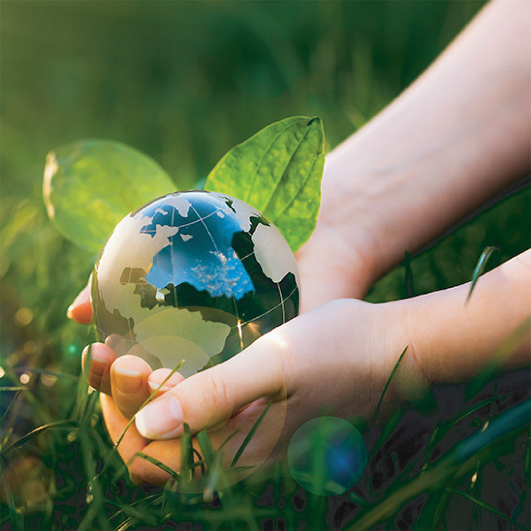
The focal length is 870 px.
How much distance lies between the green leaf located at (x=277, y=175) and the glass globe located at (x=192, y=281), point to point? A rough figure will do. Answer in a sentence.
Answer:
In the real scene, the green leaf located at (x=277, y=175) and the glass globe located at (x=192, y=281) are separated by 7 centimetres, point to point.
Depth reading at the green leaf located at (x=277, y=175)? A rough figure will do. Answer in a sentence.
Answer:
The camera is separated from the green leaf located at (x=277, y=175) by 39 centimetres.
Depth of the glass globe located at (x=192, y=281) from the viewer? A rough figure will do. Answer in a sentence.
Answer:
From the look of it, the glass globe located at (x=192, y=281) is 34 centimetres from the camera.
Need to know the nearer one: the spot at (x=384, y=351) or the spot at (x=389, y=124). Answer in a sentence.
Answer:
Looking at the spot at (x=384, y=351) and the spot at (x=389, y=124), what sits nearer the lens is the spot at (x=384, y=351).
Does the spot at (x=60, y=388) fall at a range of less than 70 centimetres from the camera? Return a boolean.
Answer:
True
dist the spot at (x=389, y=124) to the spot at (x=9, y=399)? A rough figure will do. Answer in a sentence.
Answer:
The 3D distance between the spot at (x=389, y=124) and the spot at (x=9, y=399) comes to 26 centimetres.
Report the depth value at the spot at (x=9, y=399). A rough figure will do. Answer in a sentence.
Answer:
The distance between the lens and the spot at (x=9, y=399) is 45 centimetres.
